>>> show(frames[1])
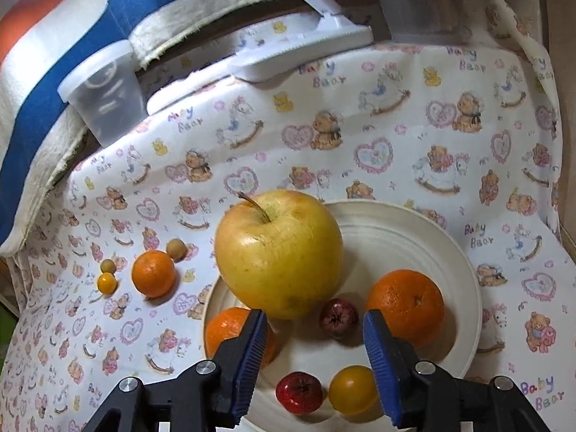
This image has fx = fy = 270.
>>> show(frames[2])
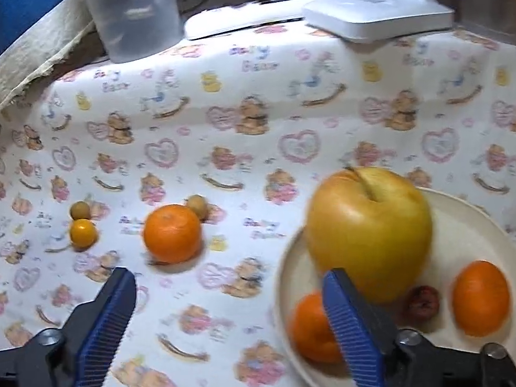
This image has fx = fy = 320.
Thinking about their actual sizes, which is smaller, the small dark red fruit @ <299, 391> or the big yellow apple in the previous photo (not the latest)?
The small dark red fruit
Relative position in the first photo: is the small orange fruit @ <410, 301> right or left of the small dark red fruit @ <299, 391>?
Right
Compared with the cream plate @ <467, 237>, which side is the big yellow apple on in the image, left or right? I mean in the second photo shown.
Left
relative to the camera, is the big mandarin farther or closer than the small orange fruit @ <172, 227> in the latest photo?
Closer
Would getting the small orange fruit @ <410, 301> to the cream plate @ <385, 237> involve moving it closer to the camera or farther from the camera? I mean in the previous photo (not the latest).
Farther
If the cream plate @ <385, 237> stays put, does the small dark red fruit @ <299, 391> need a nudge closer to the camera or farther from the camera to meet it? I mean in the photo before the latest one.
Farther
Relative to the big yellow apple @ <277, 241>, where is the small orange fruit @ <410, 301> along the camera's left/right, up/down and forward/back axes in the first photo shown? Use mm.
Right by 74 mm, down by 33 mm, back by 12 mm
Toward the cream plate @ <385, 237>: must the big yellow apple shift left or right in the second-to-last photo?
Right
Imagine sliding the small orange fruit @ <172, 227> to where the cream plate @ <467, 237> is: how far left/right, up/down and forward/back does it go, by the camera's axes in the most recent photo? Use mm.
Right by 241 mm, down by 9 mm, back by 41 mm
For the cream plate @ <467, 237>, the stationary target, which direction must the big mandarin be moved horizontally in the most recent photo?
Right
